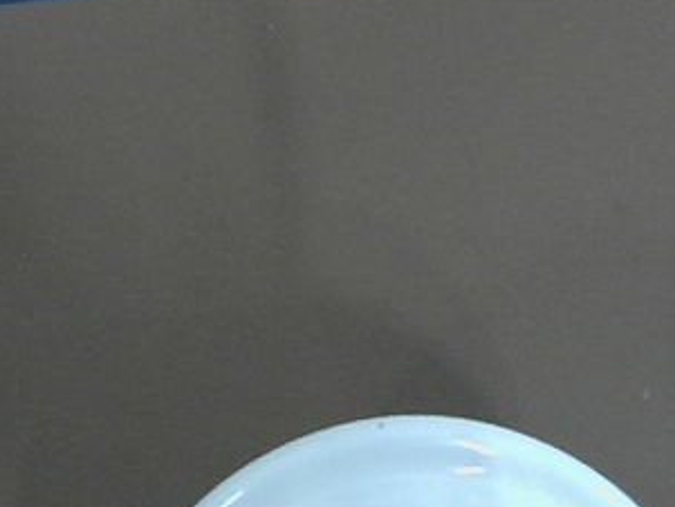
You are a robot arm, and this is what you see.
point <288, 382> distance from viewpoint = 23.2 cm
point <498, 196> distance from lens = 23.0 cm
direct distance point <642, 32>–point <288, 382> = 11.0 cm
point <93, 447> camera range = 23.5 cm
